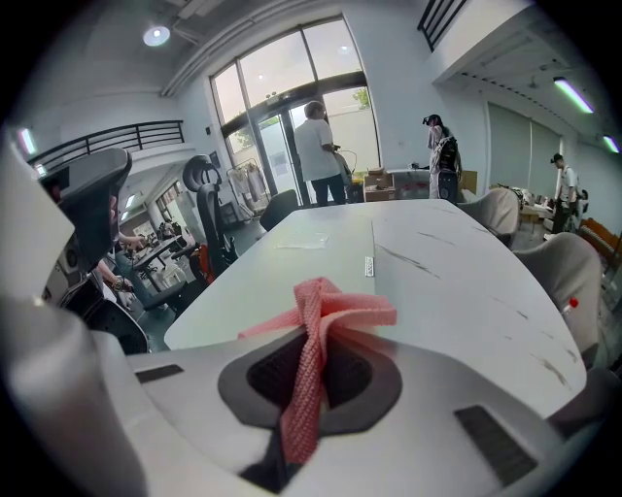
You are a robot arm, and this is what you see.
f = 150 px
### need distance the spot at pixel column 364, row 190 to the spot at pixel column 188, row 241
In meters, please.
That's roughly 5.100 meters.

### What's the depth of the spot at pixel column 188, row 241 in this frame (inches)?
The depth is 149.7 inches.

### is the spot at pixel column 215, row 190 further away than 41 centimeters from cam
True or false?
True.

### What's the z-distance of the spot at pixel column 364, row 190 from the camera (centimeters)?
Maybe 229.0 centimeters.

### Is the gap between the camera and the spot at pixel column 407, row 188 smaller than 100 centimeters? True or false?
False.

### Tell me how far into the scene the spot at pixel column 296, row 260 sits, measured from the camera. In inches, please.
About 13.5 inches from the camera.

